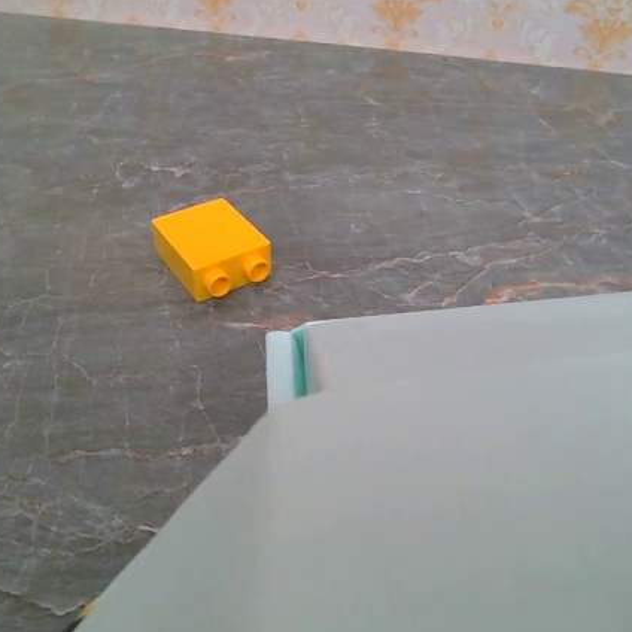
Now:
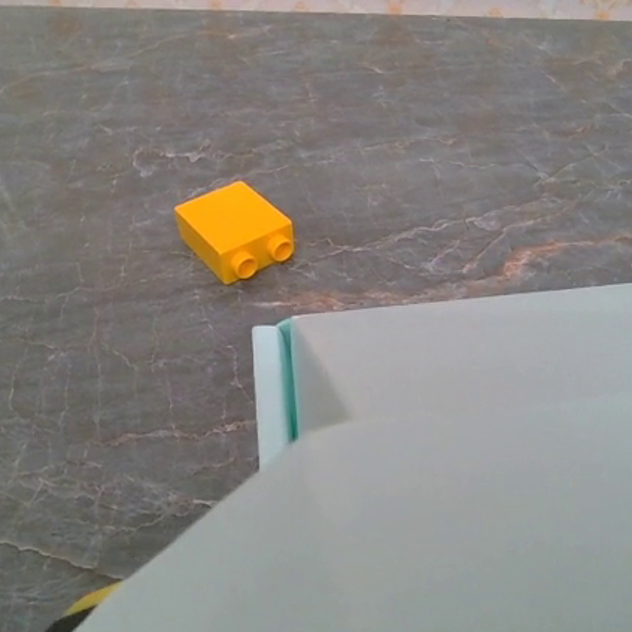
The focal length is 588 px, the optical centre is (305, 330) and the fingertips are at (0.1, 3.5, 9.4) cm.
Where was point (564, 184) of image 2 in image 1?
[549, 224]
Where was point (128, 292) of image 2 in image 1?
[96, 303]
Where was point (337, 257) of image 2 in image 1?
[315, 281]
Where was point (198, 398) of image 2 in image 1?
[156, 418]
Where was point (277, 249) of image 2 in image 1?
[254, 269]
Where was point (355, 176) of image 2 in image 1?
[340, 202]
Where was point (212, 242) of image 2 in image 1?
[186, 257]
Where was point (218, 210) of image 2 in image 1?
[196, 226]
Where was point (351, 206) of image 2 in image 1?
[333, 231]
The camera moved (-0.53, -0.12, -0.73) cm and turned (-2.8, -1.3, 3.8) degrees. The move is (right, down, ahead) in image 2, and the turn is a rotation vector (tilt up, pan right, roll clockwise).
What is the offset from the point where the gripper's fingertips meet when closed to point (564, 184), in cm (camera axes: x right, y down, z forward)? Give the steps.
Same point in image 1: (549, 224)
Lens distortion: small
Corrected for the turn = (549, 224) rotated by (2.8, 1.3, -3.8) degrees = (559, 176)
Shift in y = 176 - 184 = -8 px, too small to triangulate
Estimated depth: about 25.9 cm
Right of the camera = (x - centre x) * depth / focal length = (564 - 305) * 25.9 / 588 = 11.4 cm
Down from the camera = (y - centre y) * depth / focal length = (184 - 330) * 25.9 / 588 = -6.4 cm
From the fingertips = (right, down, depth) - fingertips = (11.4, -6.4, 25.9) - (0.1, 3.5, 9.4) = (11.3, -9.9, 16.5) cm
Between the fingers? no
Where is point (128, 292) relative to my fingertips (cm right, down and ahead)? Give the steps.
Same point in image 1: (96, 303)
Lens distortion: small
Corrected for the turn = (96, 303) rotated by (2.8, 1.3, -3.8) degrees = (108, 288)
Shift in x = 108 - 128 = -20 px
Pixels from centre = 108 - 305 = -197 px
Depth = (focal length * move right - pixels from centre * move ahead) / shift = (588 * (-0.53) - (-197) * (-0.73)) / (-20) = (-311.64 - 143.81) / (-20) = -455.45 / (-20) = 22.8 cm
Right of the camera = (x - centre x) * depth / focal length = (128 - 305) * 22.8 / 588 = -6.9 cm
Down from the camera = (y - centre y) * depth / focal length = (292 - 330) * 22.8 / 588 = -1.5 cm
From the fingertips = (right, down, depth) - fingertips = (-6.9, -1.5, 22.8) - (0.1, 3.5, 9.4) = (-7.0, -5.0, 13.4) cm
Between the fingers? no
